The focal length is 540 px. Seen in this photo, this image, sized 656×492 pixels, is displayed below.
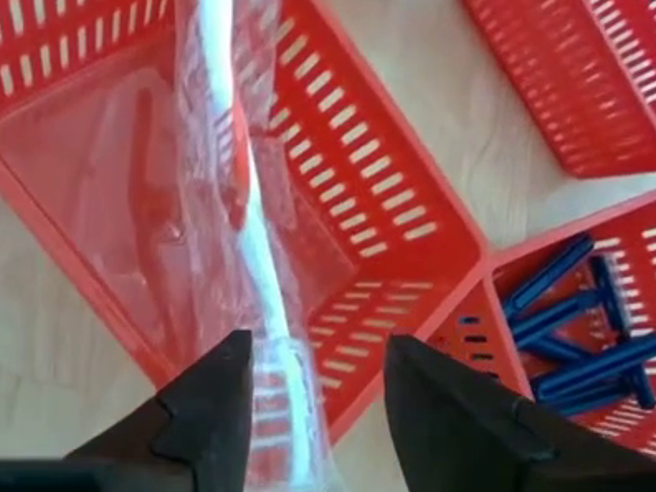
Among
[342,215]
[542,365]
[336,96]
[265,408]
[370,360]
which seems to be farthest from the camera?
[542,365]

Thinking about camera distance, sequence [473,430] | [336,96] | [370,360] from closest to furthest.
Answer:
[473,430] < [370,360] < [336,96]

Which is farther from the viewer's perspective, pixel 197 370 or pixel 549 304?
pixel 549 304

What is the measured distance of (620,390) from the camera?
274mm

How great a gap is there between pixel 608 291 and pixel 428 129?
0.402ft

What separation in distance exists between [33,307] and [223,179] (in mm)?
82

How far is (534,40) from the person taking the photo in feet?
0.92

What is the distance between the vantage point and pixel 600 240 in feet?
0.97

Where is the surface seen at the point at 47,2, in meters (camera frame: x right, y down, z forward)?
(-0.078, -0.068, 0.141)

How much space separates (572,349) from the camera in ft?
0.89

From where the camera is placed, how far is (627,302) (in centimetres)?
29.5

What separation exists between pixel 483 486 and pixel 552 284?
0.24 meters

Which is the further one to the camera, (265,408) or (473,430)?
(265,408)

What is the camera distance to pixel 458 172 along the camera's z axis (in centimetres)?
27.4

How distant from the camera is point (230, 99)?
13.6 centimetres

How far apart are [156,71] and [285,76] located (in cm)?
5.1

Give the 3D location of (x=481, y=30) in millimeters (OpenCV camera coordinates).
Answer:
(81, -116, 302)

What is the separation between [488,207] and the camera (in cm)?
27.8

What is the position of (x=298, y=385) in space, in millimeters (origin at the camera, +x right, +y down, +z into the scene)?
(-7, 32, 123)

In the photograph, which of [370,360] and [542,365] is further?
[542,365]

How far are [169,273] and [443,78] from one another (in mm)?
178

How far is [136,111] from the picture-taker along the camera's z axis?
19.1cm

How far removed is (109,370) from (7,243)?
0.174ft
